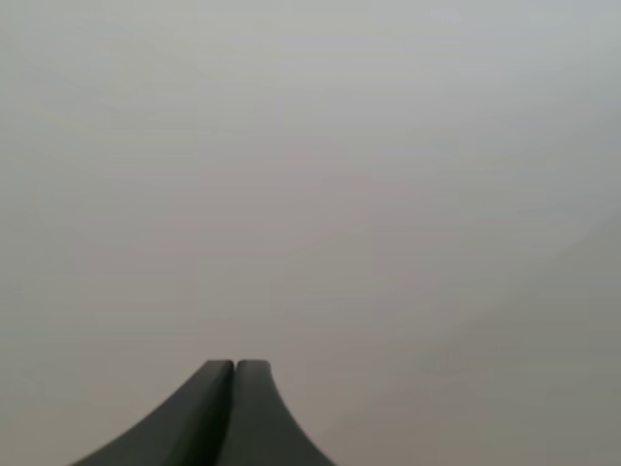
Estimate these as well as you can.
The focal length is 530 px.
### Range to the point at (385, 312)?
547 millimeters

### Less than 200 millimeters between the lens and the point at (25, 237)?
no

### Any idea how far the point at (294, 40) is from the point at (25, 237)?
314 millimeters

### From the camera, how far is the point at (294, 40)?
495 millimeters

